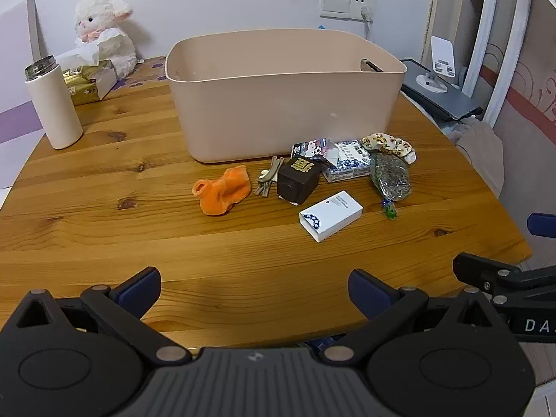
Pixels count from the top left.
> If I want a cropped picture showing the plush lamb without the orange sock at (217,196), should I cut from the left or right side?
right
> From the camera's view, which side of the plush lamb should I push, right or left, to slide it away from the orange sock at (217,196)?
right
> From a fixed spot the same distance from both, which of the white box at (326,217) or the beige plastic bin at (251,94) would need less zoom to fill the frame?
the beige plastic bin
